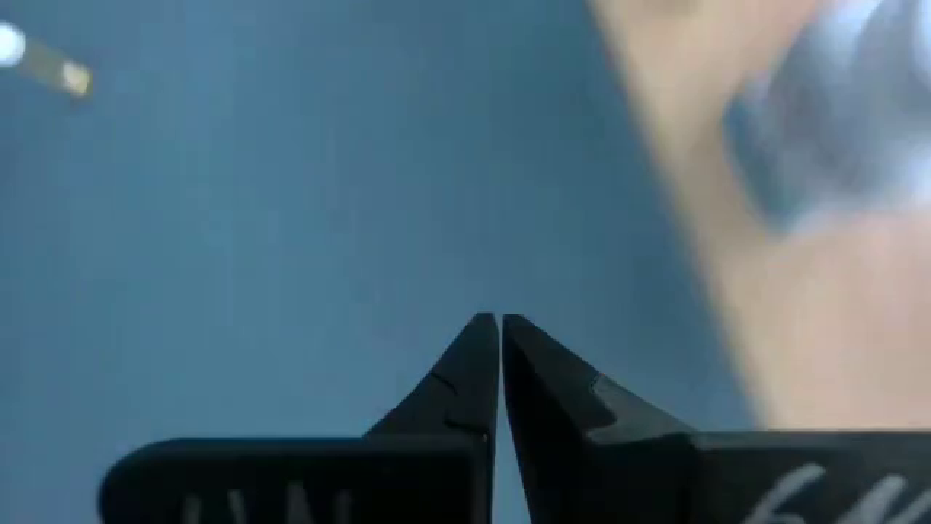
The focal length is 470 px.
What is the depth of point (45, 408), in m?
0.35
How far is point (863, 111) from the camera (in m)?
0.10
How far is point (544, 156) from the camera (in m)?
0.32
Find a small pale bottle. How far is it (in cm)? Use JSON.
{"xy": [26, 57], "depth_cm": 32.9}
